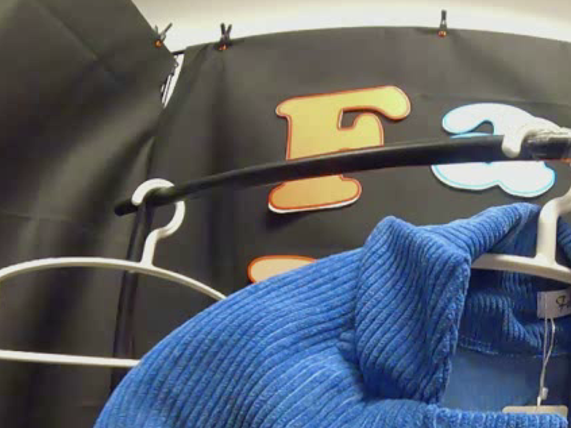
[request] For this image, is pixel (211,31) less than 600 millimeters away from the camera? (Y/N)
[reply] N.
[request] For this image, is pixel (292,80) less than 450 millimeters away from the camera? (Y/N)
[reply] N.
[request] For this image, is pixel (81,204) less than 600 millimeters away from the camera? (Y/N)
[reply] N.
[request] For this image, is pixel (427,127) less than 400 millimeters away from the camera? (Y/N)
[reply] N.
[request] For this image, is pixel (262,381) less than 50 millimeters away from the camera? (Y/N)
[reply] N.
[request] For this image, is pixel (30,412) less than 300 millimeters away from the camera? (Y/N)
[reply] N.
